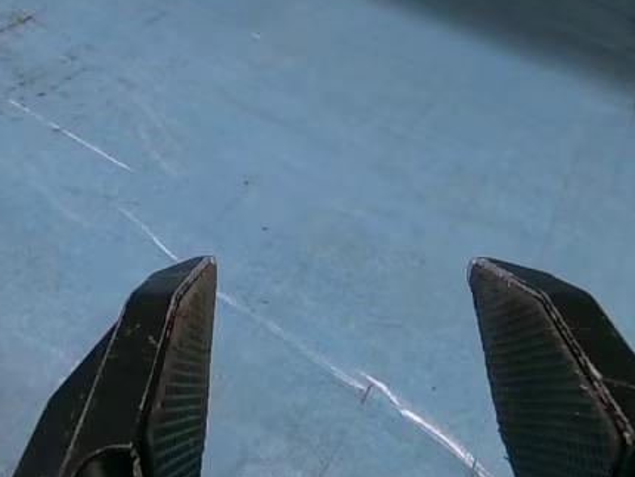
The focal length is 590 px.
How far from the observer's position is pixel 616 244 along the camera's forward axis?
0.840ft

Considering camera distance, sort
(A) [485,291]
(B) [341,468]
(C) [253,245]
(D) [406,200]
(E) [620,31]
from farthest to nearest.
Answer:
(E) [620,31] → (D) [406,200] → (C) [253,245] → (B) [341,468] → (A) [485,291]

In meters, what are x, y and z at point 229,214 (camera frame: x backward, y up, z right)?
(-0.222, 0.009, -0.033)

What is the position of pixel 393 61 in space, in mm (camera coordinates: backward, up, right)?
(-327, 98, 42)

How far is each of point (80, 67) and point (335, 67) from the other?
13.0cm

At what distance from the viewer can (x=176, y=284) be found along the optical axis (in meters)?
0.085

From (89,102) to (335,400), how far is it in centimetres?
16.8

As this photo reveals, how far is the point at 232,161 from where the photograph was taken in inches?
9.57

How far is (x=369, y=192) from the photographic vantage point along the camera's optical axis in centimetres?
24.7

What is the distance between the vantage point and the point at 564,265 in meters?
0.241

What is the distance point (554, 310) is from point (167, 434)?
2.06 inches

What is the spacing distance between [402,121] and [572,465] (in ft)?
0.758

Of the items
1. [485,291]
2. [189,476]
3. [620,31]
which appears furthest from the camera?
[620,31]

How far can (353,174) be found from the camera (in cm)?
25.2

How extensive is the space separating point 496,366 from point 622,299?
0.530ft

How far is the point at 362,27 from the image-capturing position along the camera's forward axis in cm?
34.8

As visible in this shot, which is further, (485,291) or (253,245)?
(253,245)

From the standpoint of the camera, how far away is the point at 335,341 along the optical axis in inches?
7.60

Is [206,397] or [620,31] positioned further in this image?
[620,31]

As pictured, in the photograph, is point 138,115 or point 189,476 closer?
point 189,476

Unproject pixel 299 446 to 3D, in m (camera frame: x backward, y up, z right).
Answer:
(-0.166, -0.058, -0.005)

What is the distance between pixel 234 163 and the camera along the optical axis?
0.796 ft

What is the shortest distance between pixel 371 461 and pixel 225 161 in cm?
13.2
